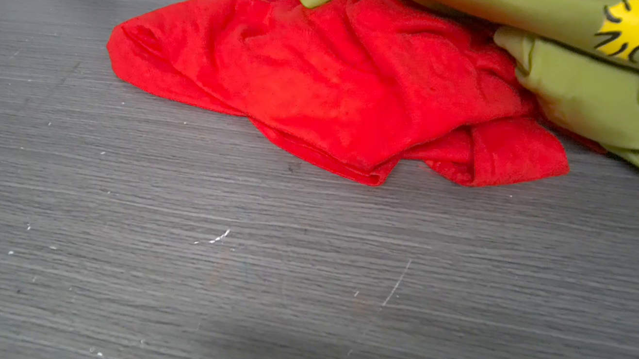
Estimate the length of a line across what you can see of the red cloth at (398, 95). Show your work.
Physical size ≈ 29.3 cm
Opposite edges: (143, 15), (562, 147)
Apparent size = sqrt((562 - 143)^2 + (147 - 15)^2) = 439 px
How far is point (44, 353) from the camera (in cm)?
14.3
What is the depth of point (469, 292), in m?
0.15
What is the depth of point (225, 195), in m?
0.19
